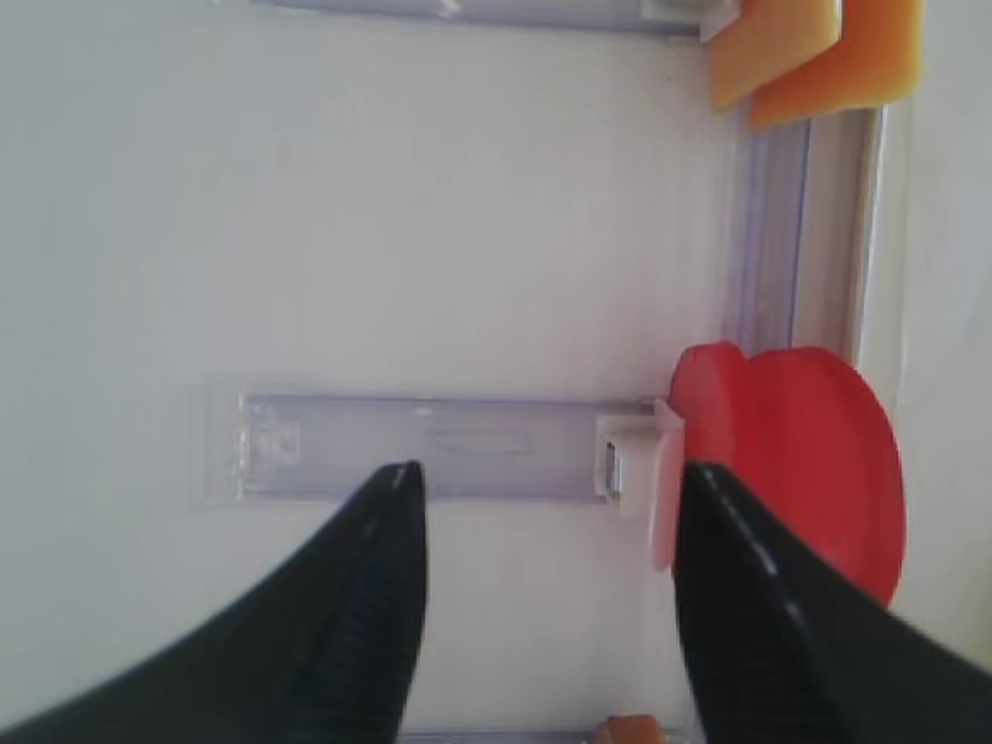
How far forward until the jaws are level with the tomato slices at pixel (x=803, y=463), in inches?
3.1 in forward.
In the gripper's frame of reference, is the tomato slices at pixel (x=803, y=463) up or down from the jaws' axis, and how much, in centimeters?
Shift 4.4 cm down.
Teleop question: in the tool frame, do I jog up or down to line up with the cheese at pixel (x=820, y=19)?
The gripper should go up.
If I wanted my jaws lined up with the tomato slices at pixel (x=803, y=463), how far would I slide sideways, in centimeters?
Just about 6.4 cm right.
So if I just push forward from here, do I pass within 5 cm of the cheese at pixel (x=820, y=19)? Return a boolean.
false
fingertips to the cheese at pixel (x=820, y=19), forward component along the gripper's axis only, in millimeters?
88 mm along the approach axis.
